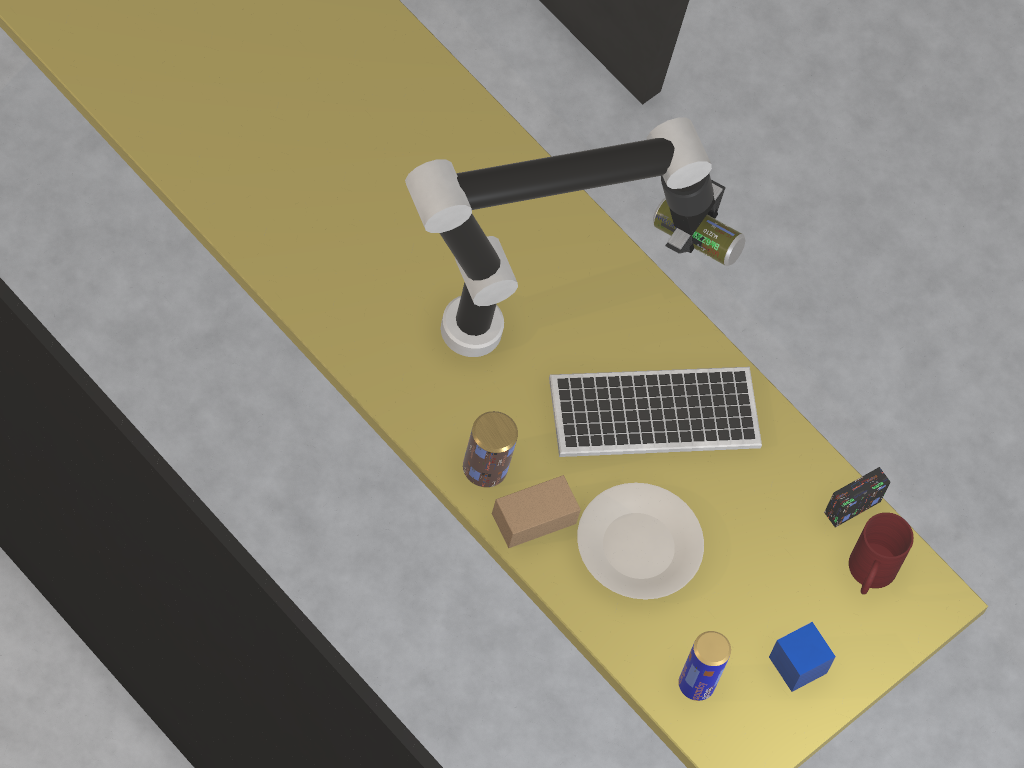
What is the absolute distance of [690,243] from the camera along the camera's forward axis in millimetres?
5509

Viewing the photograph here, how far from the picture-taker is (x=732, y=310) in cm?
637.9

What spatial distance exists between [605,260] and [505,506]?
0.472 m

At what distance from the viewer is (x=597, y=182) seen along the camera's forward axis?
5.230 meters

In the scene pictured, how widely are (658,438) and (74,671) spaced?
1068mm

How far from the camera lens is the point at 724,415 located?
5.524 metres

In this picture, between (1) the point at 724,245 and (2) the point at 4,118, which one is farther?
(2) the point at 4,118

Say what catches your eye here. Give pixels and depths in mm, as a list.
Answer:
- box [857,497]: 5430 mm
- can [706,236]: 5513 mm

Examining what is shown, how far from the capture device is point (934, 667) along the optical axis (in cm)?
612.0

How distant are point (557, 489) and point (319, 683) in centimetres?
47.3

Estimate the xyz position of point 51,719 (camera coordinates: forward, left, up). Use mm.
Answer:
(5880, 720, -525)

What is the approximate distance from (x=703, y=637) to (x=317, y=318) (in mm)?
774

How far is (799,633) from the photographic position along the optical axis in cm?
532.8

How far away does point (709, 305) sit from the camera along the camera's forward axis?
6377 millimetres

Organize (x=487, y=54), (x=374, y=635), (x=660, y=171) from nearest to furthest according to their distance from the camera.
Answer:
(x=660, y=171)
(x=374, y=635)
(x=487, y=54)

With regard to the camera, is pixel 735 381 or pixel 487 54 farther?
pixel 487 54

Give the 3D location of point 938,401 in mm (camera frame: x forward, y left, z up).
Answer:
(6349, -720, -30)

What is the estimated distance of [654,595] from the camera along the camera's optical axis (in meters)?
5.371
